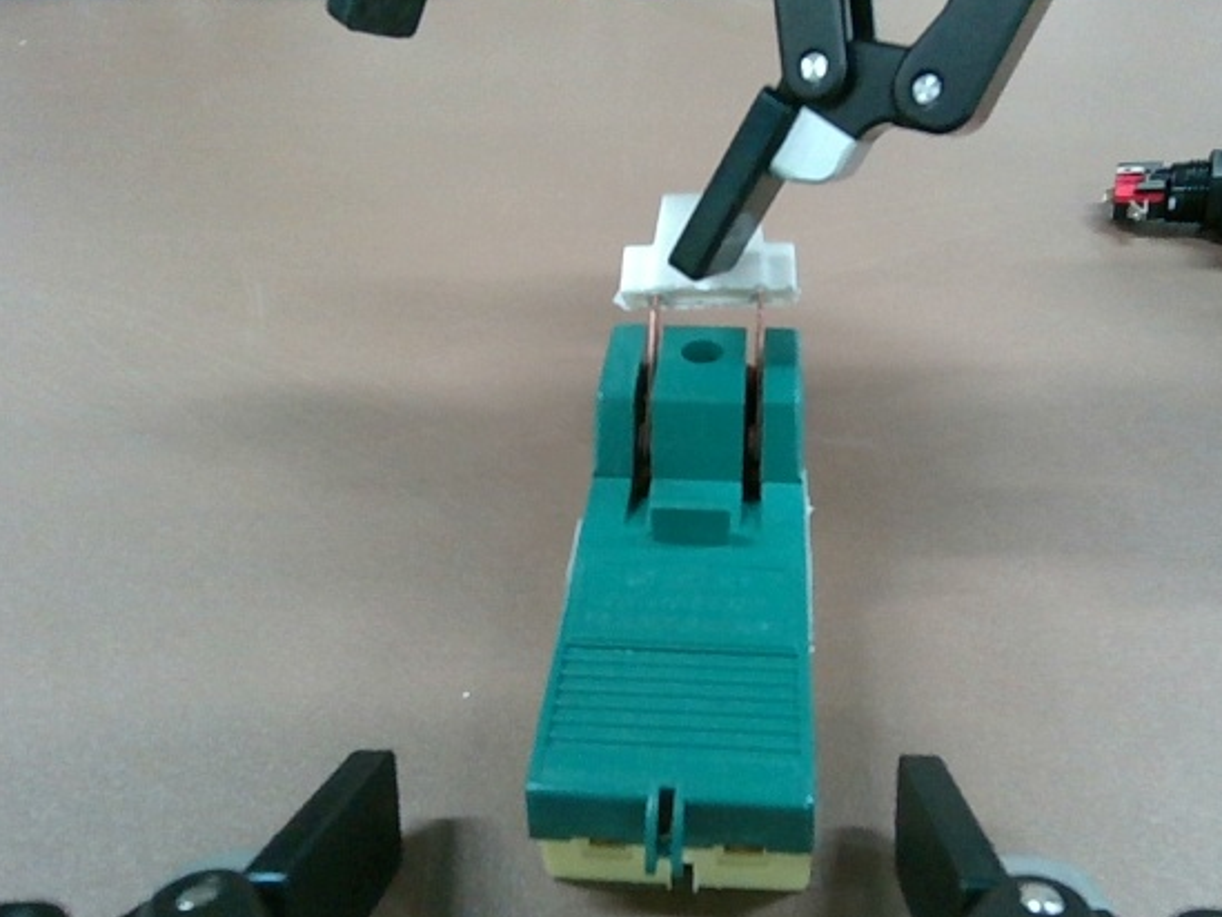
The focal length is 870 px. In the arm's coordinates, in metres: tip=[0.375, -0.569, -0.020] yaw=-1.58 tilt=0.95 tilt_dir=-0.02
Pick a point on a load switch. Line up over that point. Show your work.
Load switch: at (682, 628)
Going straight down, the gripper lands at: (647, 805)
Error right in the picture ≈ 0.008 m
Error up in the picture ≈ 0.009 m
Picture right, in the arm's axes = (cos(yaw), sin(yaw)) = (cos(-1.58), sin(-1.58)) = (-0.009, -1.000)
Picture up, in the arm's axes = (-sin(yaw), cos(yaw)) = (1.000, -0.009)
Move = error right · picture right + error up · picture up = 0.008 · (-0.009, -1.000) + 0.009 · (1.000, -0.009) = (0.009, -0.008) m
Target = tip + move = (0.375, -0.569) + (0.009, -0.008) = (0.384, -0.577) m
Length of the move = √(0.009² + (-0.008)²) = 0.012 m
Lined up before the move (within 0.02 m)? 0.012 < 0.02, so yes
